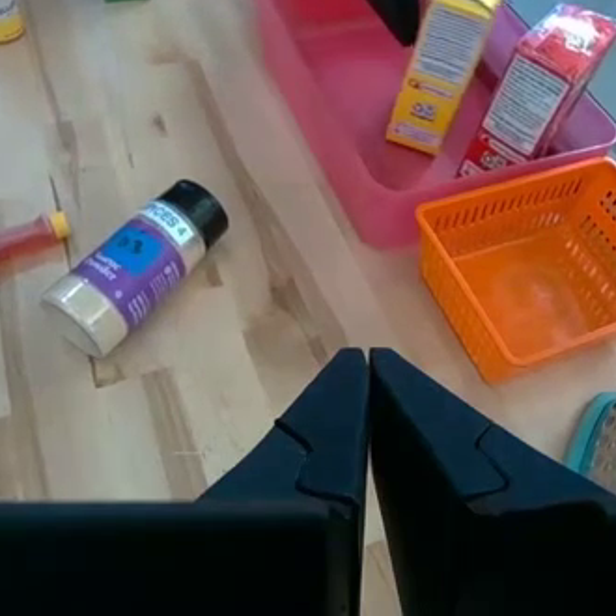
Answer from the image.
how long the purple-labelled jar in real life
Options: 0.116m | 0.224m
0.116m

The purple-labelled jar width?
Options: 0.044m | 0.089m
0.044m

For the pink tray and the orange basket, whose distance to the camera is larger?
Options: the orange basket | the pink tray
the pink tray

